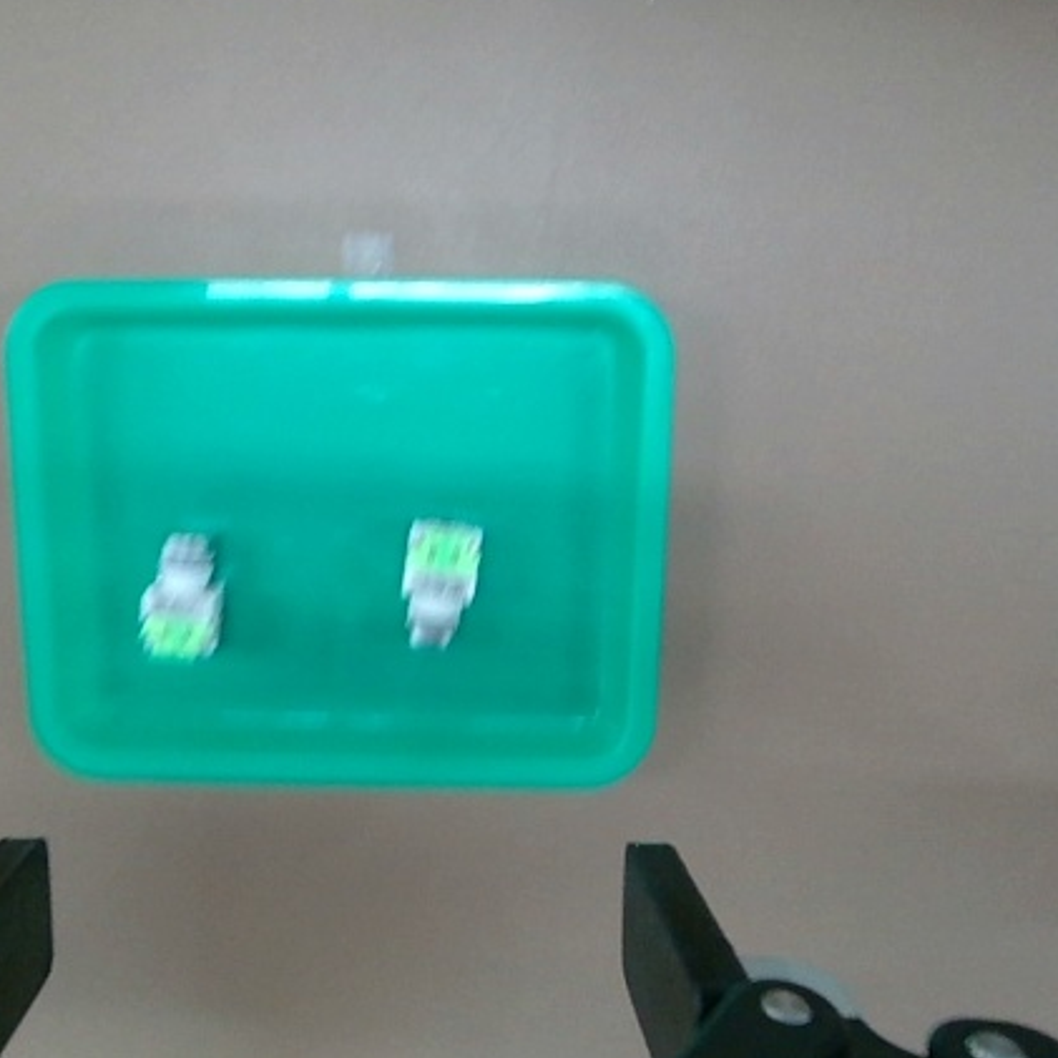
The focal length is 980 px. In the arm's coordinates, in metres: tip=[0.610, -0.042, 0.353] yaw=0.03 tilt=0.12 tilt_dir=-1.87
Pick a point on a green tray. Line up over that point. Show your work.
Green tray: pixel (285, 420)
Spot straight below the gripper: (409, 476)
Offset right in the image ≈ -0.065 m
Offset up in the image ≈ 0.031 m
Image right, in the arm's axes = (cos(yaw), sin(yaw)) = (cos(0.03), sin(0.03)) = (1.000, 0.030)
Image up, in the arm's axes = (-sin(yaw), cos(yaw)) = (-0.030, 1.000)
Move = offset right × image right + offset up × image up = -0.065 × (1.000, 0.030) + 0.031 × (-0.030, 1.000) = (-0.066, 0.029) m
New position = tip + move = (0.610, -0.042) + (-0.066, 0.029) = (0.544, -0.013) m
Length of the move = √((-0.066)² + 0.029²) = 0.072 m
Already lined up (within 0.02 m)? 0.072 ≥ 0.02, so no
